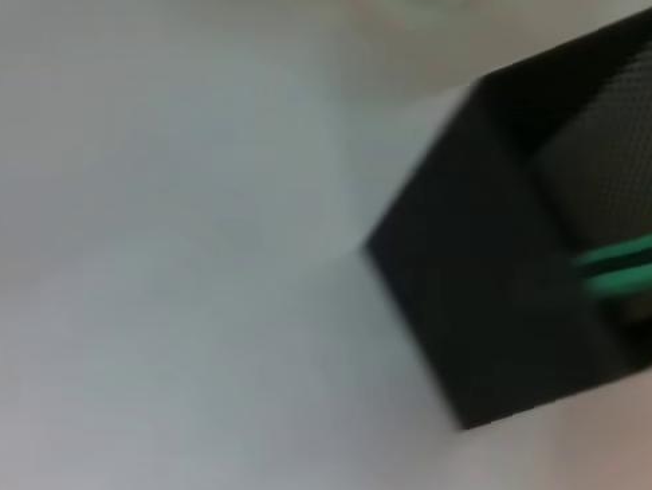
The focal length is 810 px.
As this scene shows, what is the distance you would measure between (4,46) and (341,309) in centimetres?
14.3

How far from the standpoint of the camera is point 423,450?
25.9 centimetres

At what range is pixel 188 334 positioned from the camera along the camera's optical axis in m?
0.258

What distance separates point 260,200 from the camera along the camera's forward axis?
275 millimetres

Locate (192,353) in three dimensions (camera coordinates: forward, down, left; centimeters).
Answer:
(25.6, 3.4, 4.2)

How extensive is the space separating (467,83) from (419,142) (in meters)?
0.032

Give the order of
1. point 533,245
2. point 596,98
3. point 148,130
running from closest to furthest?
1. point 533,245
2. point 596,98
3. point 148,130

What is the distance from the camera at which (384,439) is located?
258 millimetres

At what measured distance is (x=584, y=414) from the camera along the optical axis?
10.71 inches

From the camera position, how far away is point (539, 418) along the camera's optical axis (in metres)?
0.269

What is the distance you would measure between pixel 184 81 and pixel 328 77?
0.051m

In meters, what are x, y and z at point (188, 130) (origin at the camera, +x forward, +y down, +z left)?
(0.278, -0.039, 0.047)

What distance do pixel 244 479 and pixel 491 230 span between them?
0.113 m

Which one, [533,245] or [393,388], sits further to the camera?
[393,388]

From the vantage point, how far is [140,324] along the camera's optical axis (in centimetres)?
25.7

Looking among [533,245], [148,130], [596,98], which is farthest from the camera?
[148,130]

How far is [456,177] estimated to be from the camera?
195 millimetres

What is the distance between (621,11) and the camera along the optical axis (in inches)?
12.73

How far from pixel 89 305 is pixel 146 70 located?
0.276ft

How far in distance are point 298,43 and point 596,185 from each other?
0.383ft

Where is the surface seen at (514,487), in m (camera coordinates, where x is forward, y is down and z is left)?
(0.261, 0.078, -0.060)

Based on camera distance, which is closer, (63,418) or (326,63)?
(63,418)

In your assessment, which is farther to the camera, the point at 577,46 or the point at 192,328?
the point at 192,328
